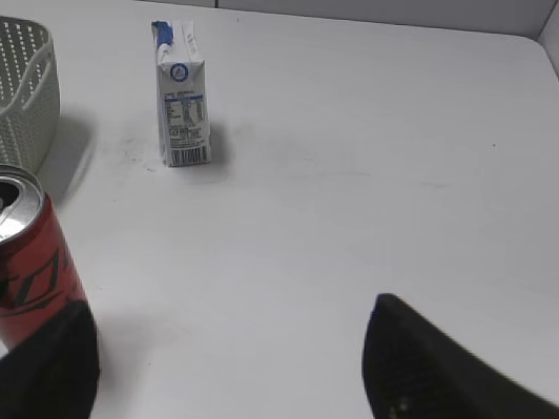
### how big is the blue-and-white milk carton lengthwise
12.4 centimeters

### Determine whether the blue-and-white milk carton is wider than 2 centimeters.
yes

